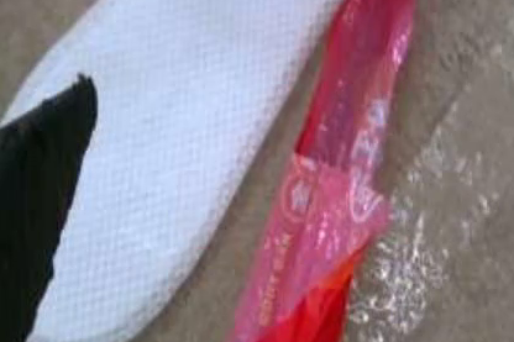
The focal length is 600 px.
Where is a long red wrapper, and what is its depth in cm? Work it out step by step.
Position in the image: (325, 199)
Edge pixels: (279, 189), (386, 221)
Size in pixels = sqrt((386 - 279)^2 + (221 - 189)^2) = 112 px
Real size ≈ 4.9 cm
Depth = focal length * real size / size in pixels = 600 * 4.9 / 112 = 26.2 cm
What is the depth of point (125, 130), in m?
0.302
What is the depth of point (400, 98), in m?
0.318
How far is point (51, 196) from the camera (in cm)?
10.4
